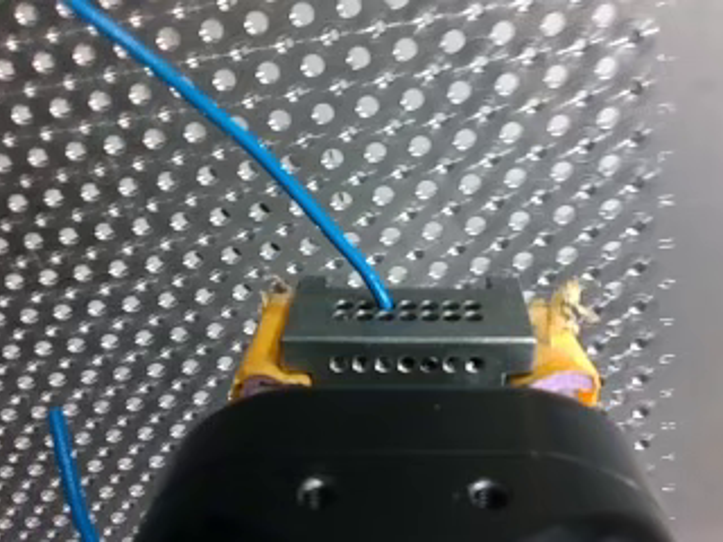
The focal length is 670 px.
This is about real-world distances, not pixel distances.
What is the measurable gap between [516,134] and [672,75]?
0.07 metres

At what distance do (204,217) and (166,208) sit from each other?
19mm

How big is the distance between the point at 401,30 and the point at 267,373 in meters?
0.20

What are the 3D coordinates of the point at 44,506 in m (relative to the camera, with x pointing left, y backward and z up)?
(0.197, -0.435, -0.147)

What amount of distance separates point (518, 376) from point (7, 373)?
359 mm

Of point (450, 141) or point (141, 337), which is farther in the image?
point (141, 337)

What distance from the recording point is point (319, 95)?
11.70 inches

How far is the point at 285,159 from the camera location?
312 millimetres

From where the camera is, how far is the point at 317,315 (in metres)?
0.12

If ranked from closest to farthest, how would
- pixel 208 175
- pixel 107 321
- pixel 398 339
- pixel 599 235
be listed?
1. pixel 398 339
2. pixel 599 235
3. pixel 208 175
4. pixel 107 321

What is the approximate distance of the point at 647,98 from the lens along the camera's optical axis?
0.27 m

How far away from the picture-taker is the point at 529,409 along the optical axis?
0.08 metres

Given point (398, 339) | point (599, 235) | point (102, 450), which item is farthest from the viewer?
point (102, 450)

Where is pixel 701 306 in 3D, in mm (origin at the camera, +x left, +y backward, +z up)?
(-158, -306, -16)

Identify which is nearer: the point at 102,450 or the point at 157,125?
the point at 157,125

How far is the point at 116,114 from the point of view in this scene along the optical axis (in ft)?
1.04

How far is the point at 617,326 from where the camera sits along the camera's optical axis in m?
0.32

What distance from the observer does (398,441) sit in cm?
7.9

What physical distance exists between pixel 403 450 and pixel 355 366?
0.137 ft

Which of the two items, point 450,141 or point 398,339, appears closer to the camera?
point 398,339

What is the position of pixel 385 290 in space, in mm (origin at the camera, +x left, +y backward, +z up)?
(-4, -127, -4)

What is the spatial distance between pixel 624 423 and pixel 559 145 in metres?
0.15

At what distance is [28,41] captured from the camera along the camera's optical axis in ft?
1.02
